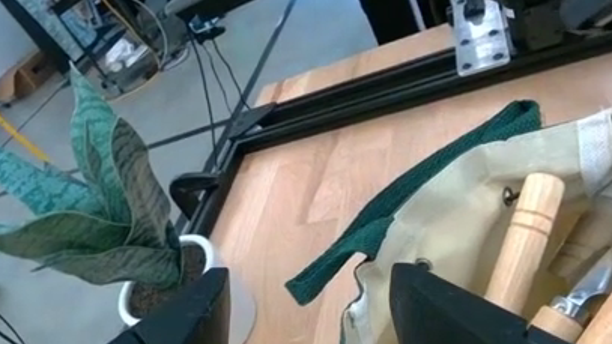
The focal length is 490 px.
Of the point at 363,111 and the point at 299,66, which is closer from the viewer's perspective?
the point at 363,111

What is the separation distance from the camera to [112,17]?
4446 millimetres

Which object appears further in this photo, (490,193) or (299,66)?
(299,66)

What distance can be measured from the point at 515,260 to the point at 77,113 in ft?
1.008

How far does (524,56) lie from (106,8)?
4.581 m

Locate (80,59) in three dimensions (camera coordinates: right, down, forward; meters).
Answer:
(-2.259, -1.130, 4.734)

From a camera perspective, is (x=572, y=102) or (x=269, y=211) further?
(x=269, y=211)

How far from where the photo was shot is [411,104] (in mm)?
552

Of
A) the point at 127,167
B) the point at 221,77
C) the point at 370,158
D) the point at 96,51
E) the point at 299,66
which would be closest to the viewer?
the point at 127,167

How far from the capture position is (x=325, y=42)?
3041mm

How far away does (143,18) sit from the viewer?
173.99 inches

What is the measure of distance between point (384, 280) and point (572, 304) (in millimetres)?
73

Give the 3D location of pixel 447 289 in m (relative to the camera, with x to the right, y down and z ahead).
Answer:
(0.026, 0.022, 0.092)

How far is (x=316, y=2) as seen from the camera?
3.673 metres

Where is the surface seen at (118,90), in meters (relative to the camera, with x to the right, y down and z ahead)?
(-1.667, -0.719, 4.216)

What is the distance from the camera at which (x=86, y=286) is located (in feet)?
7.035

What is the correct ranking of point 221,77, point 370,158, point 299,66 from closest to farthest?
1. point 370,158
2. point 299,66
3. point 221,77

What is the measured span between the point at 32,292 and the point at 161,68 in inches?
93.78

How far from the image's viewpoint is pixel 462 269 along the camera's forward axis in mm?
239

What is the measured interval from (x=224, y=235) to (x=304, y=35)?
293.4cm

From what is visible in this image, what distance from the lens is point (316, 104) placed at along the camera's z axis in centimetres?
63.9

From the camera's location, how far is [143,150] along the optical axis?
0.976ft

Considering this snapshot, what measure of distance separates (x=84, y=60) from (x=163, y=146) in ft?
7.686
